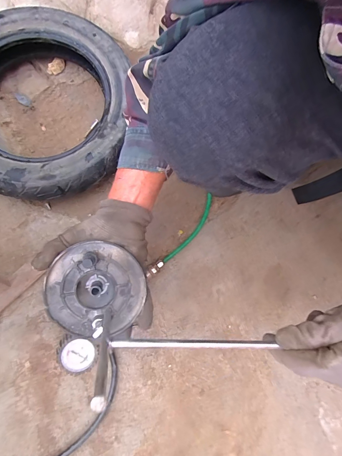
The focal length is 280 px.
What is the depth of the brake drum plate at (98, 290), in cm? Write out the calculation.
Opposite edges: (43, 290), (147, 290)
Actual span ≈ 14.0 cm
Span in pixels = 147 - 43 = 104 px
Distance from the camera = focal length · actual span / span in pixels = 280 · 14.0 / 104 = 37.7 cm
